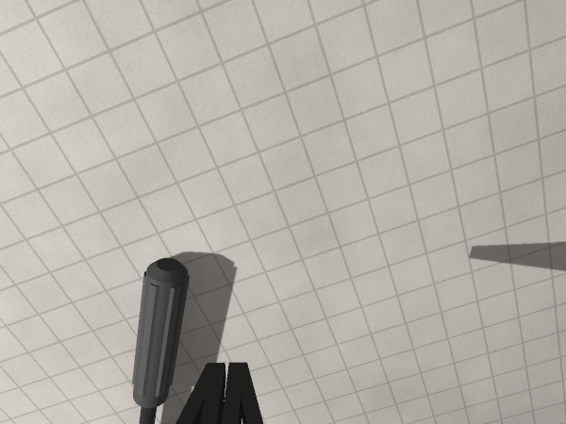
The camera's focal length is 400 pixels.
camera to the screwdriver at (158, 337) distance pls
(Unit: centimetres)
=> Maybe 15.3cm.
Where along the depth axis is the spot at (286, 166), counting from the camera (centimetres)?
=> Looks like 14.4cm.
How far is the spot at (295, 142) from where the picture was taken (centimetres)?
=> It's about 14.0cm away.
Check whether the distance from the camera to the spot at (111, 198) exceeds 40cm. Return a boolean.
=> false
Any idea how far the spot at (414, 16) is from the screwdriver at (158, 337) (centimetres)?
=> They're about 14.4cm apart.
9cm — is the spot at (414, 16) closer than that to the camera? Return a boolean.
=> false
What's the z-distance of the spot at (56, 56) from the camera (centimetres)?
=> Maybe 12.5cm.
